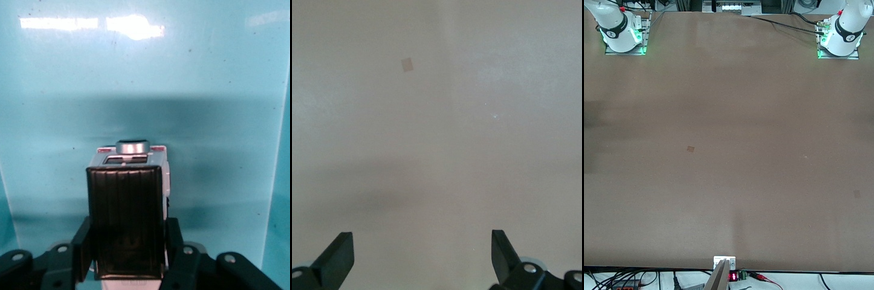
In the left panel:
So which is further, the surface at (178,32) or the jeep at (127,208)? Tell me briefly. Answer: Looks like the surface at (178,32).
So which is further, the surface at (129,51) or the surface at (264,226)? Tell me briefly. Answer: Looks like the surface at (264,226).
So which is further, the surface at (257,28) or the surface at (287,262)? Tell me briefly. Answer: Looks like the surface at (287,262).
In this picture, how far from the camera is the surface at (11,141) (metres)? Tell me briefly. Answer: The surface at (11,141) sits about 0.175 metres away.
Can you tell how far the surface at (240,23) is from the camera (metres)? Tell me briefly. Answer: The depth is 0.158 metres.
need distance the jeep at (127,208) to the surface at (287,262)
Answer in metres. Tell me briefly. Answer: Roughly 0.148 metres.
